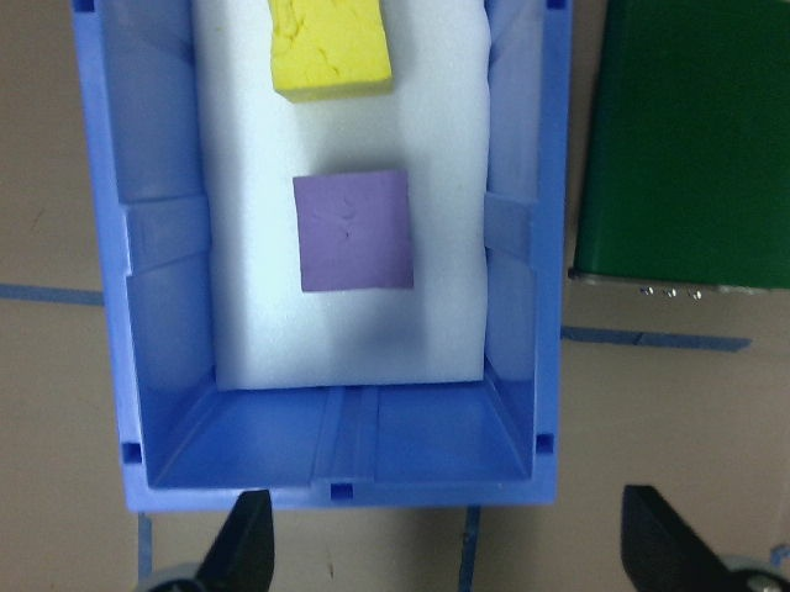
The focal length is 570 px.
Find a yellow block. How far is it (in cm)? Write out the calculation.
Position in the image: (327, 51)
Edge pixels: (271, 51), (387, 46)
Span in pixels = √((387 − 271)² + (51 − 46)²) = 116 px
Actual span ≈ 5.7 cm
Distance from the camera = focal length × actual span / span in pixels = 570 × 5.7 / 116 = 28.0 cm
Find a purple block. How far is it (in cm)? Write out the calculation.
Position in the image: (354, 230)
Edge pixels: (349, 173), (359, 289)
Span in pixels = √((359 − 349)² + (289 − 173)²) = 116 px
Actual span ≈ 6.0 cm
Distance from the camera = focal length × actual span / span in pixels = 570 × 6.0 / 116 = 29.5 cm
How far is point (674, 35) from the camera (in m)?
0.304
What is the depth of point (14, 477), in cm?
41.8
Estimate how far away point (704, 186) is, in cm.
31.8
